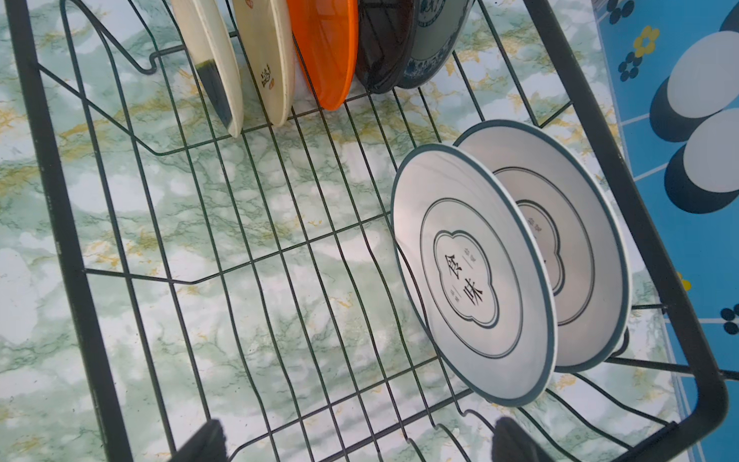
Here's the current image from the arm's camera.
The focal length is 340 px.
distant one of the spot at x=447, y=246, the spot at x=253, y=206 = the spot at x=253, y=206
distant one of the spot at x=719, y=208, the spot at x=55, y=412 = the spot at x=719, y=208
depth reading for the spot at x=112, y=312 = 28.3cm
the spot at x=283, y=341 camera depth = 30.4cm
distance from camera to the spot at x=335, y=450 = 29.1cm
dist the spot at x=283, y=341 to the spot at x=447, y=246 = 16.9cm
est. distance the spot at x=112, y=312 to the spot at x=719, y=208 = 61.0cm
